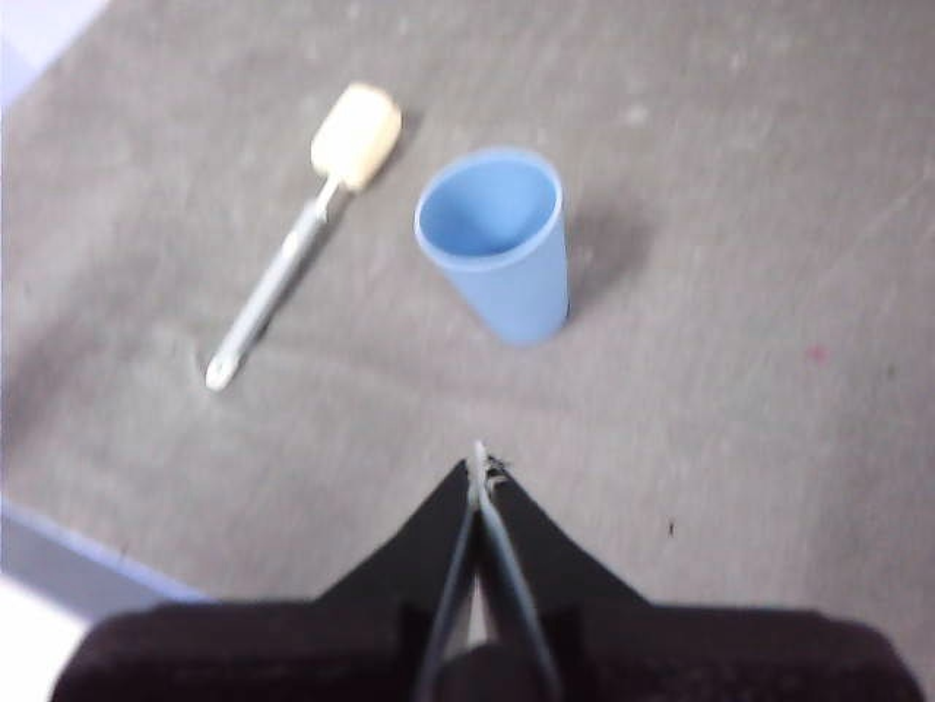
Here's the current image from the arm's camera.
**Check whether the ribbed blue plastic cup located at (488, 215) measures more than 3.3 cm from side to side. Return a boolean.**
true

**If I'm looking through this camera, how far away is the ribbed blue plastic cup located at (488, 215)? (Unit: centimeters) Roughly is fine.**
41 cm

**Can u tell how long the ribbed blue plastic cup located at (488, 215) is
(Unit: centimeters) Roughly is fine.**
11 cm

